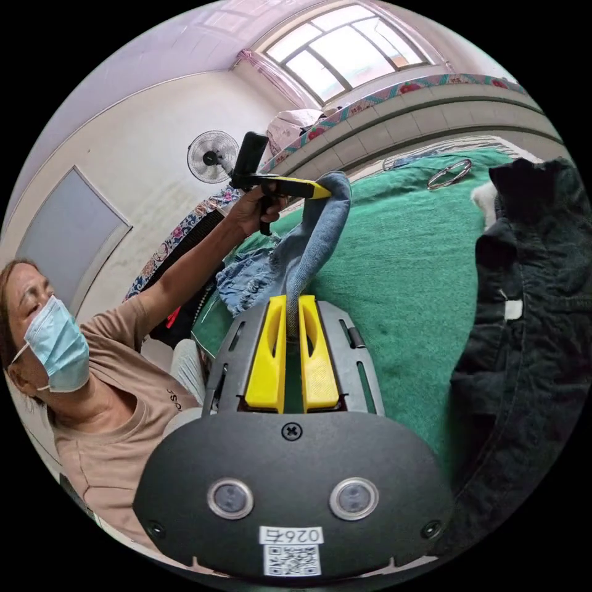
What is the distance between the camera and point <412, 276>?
0.253 m.

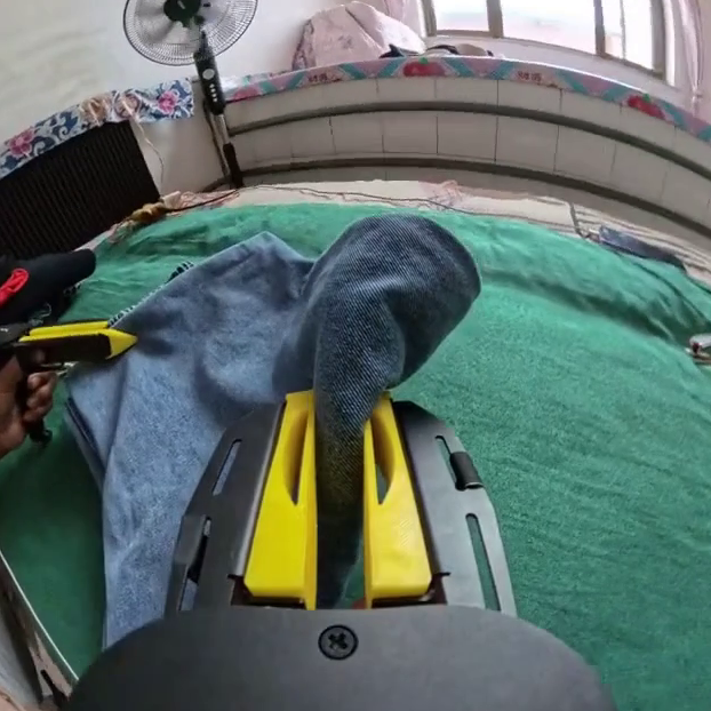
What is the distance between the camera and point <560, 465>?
0.235 m.

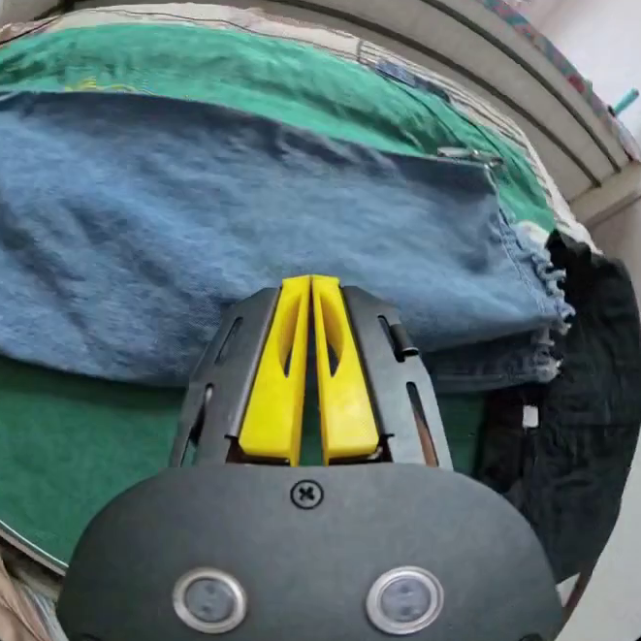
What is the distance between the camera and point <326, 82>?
0.342 m.

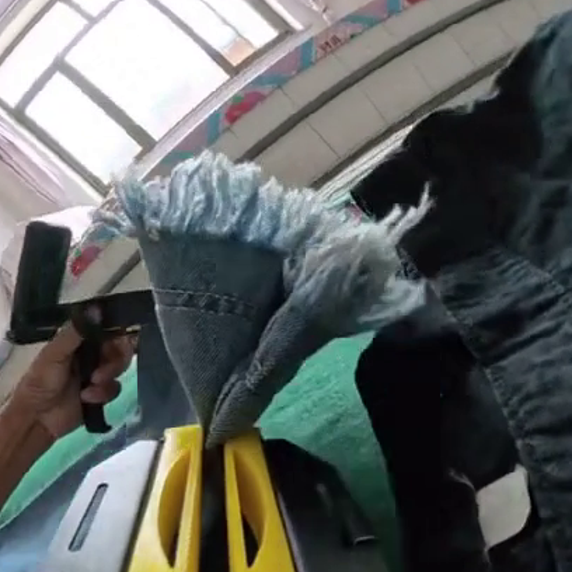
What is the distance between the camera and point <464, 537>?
0.120 m.

